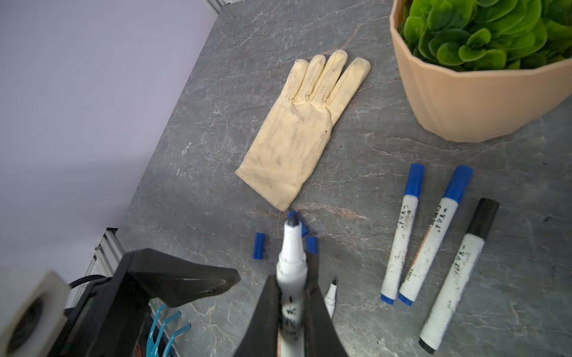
Input: Calculate the distance from the blue cap @ x=463, y=171 to the white pen @ x=438, y=228. Tell me briefly.
Output: Around 58 mm.
Input: What's the span of the glove @ x=289, y=144 along its longest direction? Tell me briefly.
Output: Best guess, 245 mm.
Input: How far back from the lens is the blue cap @ x=463, y=171? Answer in a sentence.
Output: That's 195 mm.
